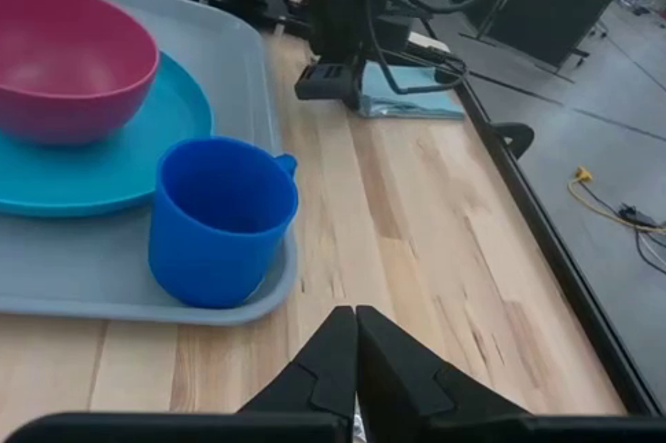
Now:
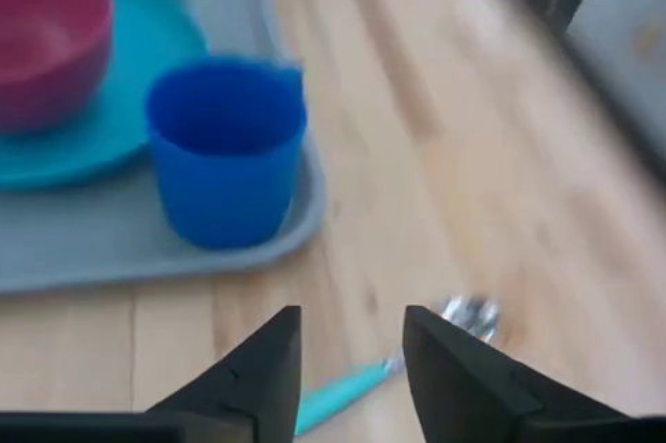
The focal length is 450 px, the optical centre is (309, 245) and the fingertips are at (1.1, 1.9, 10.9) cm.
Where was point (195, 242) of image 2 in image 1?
[173, 293]
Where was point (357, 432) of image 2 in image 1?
out of view
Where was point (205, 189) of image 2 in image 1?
[198, 251]
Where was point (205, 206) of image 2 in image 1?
[193, 265]
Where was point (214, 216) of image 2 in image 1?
[198, 274]
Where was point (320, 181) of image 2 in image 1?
[293, 263]
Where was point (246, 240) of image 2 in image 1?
[218, 301]
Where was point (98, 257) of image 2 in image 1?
[77, 290]
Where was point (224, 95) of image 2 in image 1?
[230, 173]
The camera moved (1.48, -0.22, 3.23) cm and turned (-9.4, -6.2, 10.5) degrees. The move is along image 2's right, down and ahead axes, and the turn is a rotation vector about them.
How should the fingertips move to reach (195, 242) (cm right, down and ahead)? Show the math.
Same point in image 1: (173, 293)
Lens distortion: small
With the camera's turn undone = (173, 293) rotated by (9.4, 6.2, -10.5) degrees = (229, 238)
Disparity in x = 229 - 195 = 34 px
Pixels from centre = 229 - 309 = -80 px
Depth = (focal length · move right - pixels from centre · move ahead) / disparity = (450 · 1.48 - (-80) · 3.23) / 34 = (666 - (-258.4)) / 34 = 924.4 / 34 = 27.2 cm
Right of the camera = (x - centre x) · depth / focal length = (195 - 309) · 27.2 / 450 = -6.9 cm
Down from the camera = (y - centre y) · depth / focal length = (242 - 245) · 27.2 / 450 = -0.2 cm
Offset = (right, down, depth) - fingertips = (-6.9, -0.2, 27.2) - (1.1, 1.9, 10.9) = (-8.0, -2.1, 16.3) cm
Would the fingertips close on that exact spot? no
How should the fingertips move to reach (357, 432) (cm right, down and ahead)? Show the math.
Same point in image 1: out of view, so can't triangulate
Estimated depth ≈ 24.7 cm
Right of the camera = (x - centre x) · depth / focal length = (357 - 309) · 24.7 / 450 = 2.6 cm
Down from the camera = (y - centre y) · depth / focal length = (432 - 245) · 24.7 / 450 = 10.3 cm
Offset = (right, down, depth) - fingertips = (2.6, 10.3, 24.7) - (1.1, 1.9, 10.9) = (1.5, 8.4, 13.8) cm
Would the fingertips close on that exact spot? no
